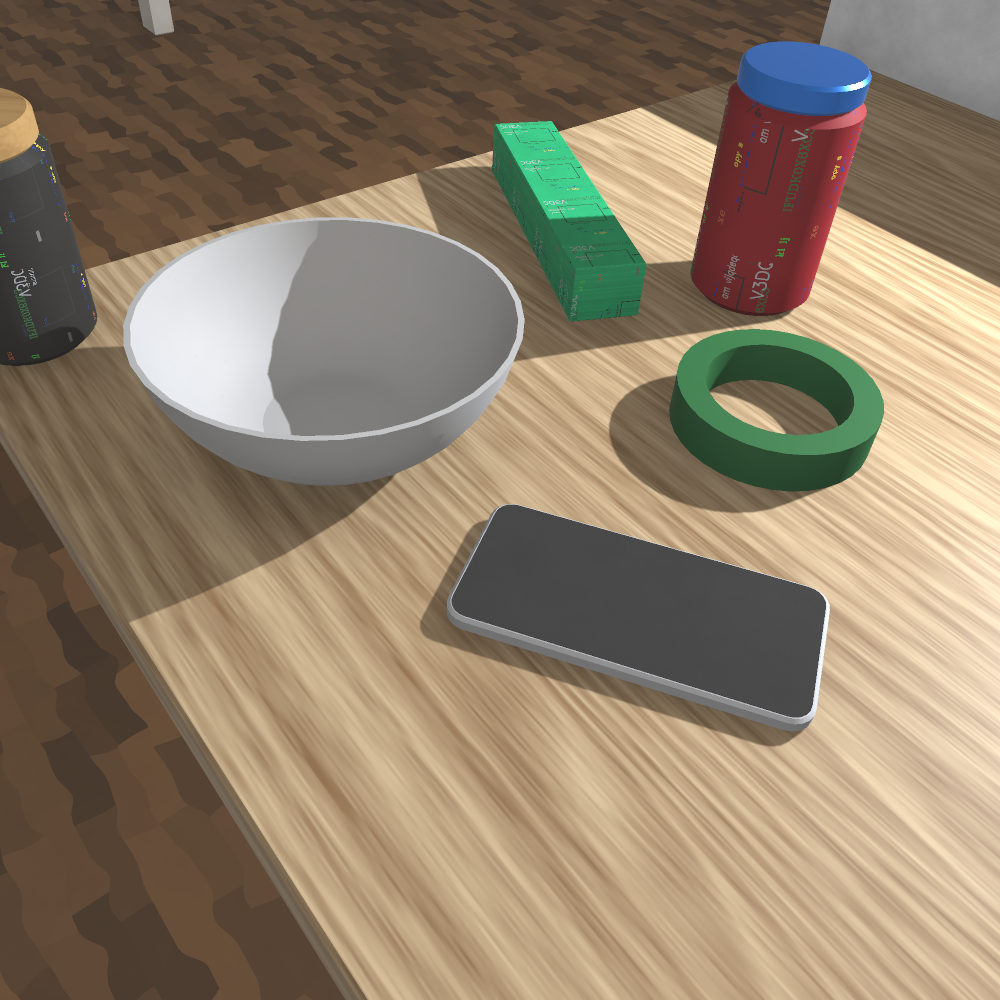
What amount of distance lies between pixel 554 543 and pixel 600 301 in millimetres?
197

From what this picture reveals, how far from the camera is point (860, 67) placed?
0.515 metres

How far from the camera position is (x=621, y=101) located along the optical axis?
8.378 feet

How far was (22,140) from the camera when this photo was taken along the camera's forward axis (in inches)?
17.85

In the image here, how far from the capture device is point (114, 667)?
1193 mm

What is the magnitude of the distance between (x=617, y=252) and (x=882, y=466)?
194 millimetres

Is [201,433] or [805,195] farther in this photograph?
[805,195]

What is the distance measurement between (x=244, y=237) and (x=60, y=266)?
9.5 centimetres

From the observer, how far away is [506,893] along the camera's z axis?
325 mm

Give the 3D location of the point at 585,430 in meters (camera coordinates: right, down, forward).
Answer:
(0.045, -0.036, 0.503)

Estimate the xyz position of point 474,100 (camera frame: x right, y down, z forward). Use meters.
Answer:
(-0.066, -1.041, 2.510)

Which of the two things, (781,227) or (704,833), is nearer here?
(704,833)

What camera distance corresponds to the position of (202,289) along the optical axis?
49.2cm

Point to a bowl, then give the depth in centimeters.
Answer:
(325, 346), 52.7 centimeters

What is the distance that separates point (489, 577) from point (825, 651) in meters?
0.145

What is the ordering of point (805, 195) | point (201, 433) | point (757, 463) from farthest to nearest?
point (805, 195), point (757, 463), point (201, 433)

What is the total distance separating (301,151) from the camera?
2.246 metres

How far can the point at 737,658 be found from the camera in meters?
0.391
